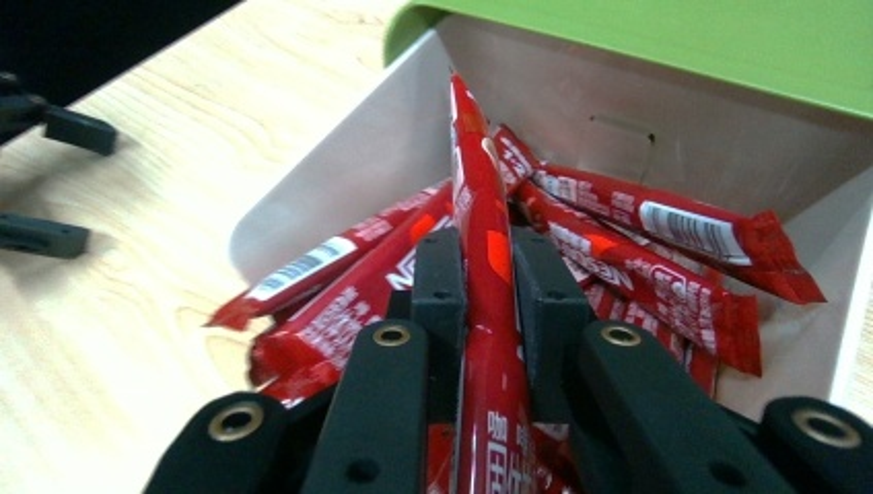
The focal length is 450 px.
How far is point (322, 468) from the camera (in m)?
0.047
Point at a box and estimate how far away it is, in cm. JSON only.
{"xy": [744, 149], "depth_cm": 14.7}
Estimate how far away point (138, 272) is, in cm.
25.8
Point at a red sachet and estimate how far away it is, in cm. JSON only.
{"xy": [299, 280], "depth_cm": 12.6}
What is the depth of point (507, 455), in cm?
7.0
